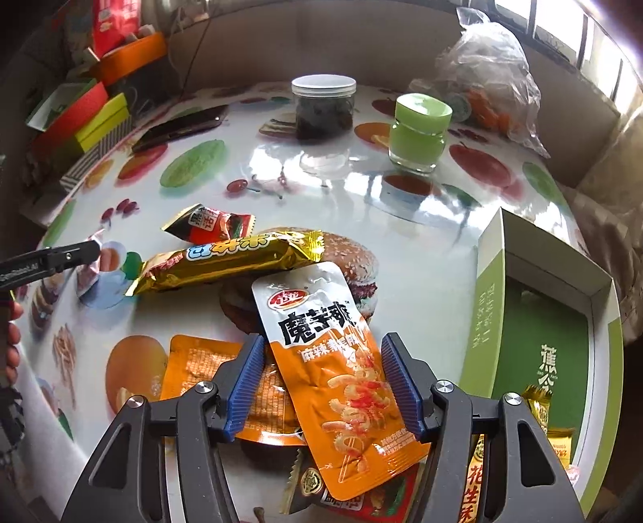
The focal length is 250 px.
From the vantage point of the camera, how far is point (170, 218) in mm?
184

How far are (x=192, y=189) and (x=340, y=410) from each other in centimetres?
21.8

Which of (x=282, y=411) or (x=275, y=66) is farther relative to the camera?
(x=275, y=66)

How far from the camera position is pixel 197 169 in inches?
8.67

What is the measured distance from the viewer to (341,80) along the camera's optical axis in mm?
208

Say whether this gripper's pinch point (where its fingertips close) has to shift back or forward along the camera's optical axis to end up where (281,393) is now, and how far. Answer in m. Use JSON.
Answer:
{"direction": "back", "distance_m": 0.024}

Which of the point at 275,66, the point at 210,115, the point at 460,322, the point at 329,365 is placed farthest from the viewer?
the point at 275,66

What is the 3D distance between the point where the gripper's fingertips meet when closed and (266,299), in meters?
0.038

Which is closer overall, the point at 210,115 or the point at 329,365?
the point at 329,365

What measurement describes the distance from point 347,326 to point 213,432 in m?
0.082

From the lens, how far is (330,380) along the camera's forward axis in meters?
0.104

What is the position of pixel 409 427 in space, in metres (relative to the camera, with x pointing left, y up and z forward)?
(-0.032, -0.054, 0.071)

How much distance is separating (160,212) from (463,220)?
26.4cm

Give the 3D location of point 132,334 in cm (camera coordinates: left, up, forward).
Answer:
(12.8, -4.1, 13.0)

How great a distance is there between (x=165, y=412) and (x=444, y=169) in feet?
0.900

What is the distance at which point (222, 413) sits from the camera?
67 millimetres

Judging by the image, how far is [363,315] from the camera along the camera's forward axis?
0.446 feet

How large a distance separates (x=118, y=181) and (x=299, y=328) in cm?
32.1

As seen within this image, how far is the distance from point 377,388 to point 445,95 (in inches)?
15.64

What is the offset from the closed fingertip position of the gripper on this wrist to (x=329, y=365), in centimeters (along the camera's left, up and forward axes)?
(-0.3, -0.6, -2.0)

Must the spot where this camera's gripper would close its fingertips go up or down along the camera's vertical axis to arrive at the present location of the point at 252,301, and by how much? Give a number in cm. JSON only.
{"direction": "up", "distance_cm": 2.1}

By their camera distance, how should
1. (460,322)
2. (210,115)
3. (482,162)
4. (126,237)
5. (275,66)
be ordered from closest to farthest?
(460,322) → (126,237) → (482,162) → (210,115) → (275,66)

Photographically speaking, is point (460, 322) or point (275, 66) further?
point (275, 66)

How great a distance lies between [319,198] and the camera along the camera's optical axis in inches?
7.31

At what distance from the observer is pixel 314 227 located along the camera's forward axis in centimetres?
17.0

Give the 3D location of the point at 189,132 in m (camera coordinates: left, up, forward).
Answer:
(0.185, 0.200, 0.274)

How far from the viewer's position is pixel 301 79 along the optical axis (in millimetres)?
214
